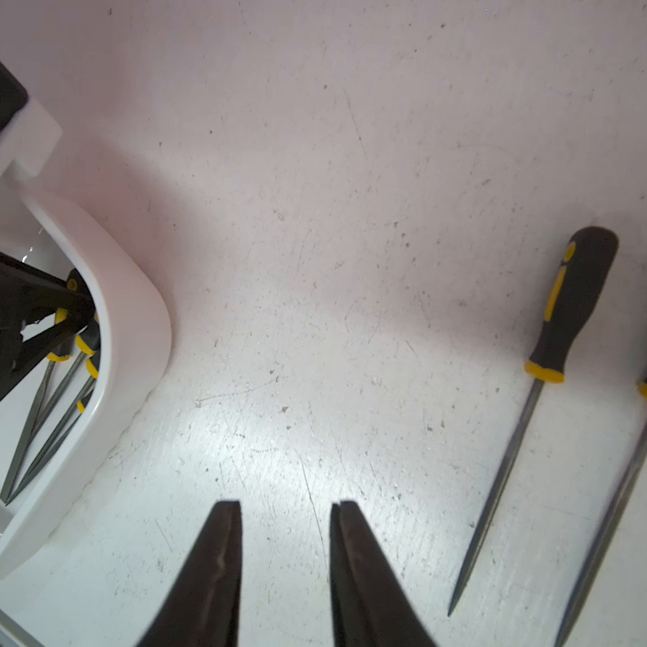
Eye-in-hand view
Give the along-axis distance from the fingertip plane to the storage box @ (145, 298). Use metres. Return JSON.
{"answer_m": 0.125}
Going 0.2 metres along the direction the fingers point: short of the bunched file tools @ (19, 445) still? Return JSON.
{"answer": false}
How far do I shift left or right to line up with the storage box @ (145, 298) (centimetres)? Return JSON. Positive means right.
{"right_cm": -8.2}
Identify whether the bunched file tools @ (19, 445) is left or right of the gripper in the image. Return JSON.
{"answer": "left"}
